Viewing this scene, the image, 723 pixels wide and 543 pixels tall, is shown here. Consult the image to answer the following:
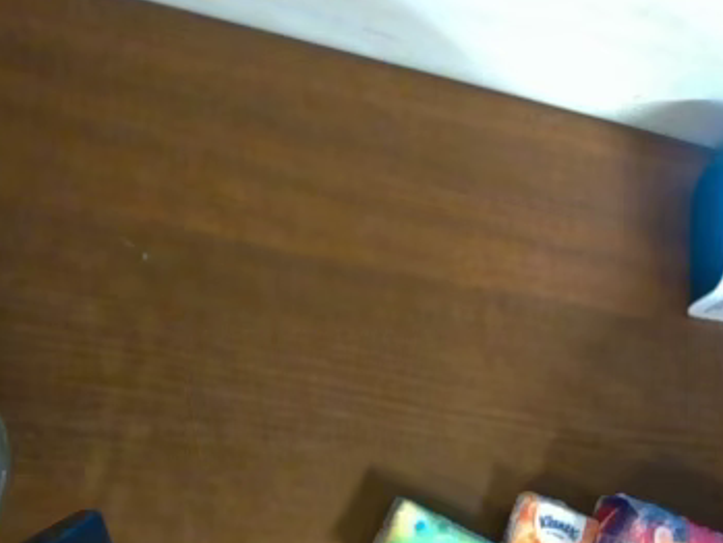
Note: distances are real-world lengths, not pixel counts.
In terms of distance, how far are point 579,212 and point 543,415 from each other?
0.15 metres

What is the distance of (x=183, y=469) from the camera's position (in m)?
0.41

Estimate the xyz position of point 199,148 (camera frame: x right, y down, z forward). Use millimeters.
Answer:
(-103, -79, 459)

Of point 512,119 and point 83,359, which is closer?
point 83,359

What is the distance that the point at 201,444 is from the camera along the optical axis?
414 mm

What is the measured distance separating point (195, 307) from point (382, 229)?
13.1 centimetres

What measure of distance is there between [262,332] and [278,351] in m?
0.02

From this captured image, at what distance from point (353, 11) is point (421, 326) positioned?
0.21m

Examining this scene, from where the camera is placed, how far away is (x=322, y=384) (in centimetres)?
43.2

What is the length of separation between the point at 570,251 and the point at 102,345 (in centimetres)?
31.6

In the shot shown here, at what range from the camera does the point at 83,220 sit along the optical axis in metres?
0.44

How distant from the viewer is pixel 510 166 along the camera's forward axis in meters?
0.49

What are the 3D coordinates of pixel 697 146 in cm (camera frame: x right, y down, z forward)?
(27.1, -10.2, 51.8)

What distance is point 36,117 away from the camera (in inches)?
17.71

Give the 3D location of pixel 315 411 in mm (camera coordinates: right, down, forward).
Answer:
(-28, 88, 427)

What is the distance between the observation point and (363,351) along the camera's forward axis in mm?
441

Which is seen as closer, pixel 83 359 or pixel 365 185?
pixel 83 359

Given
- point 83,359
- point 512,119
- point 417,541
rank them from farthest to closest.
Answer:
point 512,119, point 83,359, point 417,541

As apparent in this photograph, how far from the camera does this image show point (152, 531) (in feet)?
1.31

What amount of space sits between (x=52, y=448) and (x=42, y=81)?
22.7cm

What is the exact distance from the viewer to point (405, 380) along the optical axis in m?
0.44

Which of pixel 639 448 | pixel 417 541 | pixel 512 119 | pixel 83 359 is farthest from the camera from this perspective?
pixel 512 119
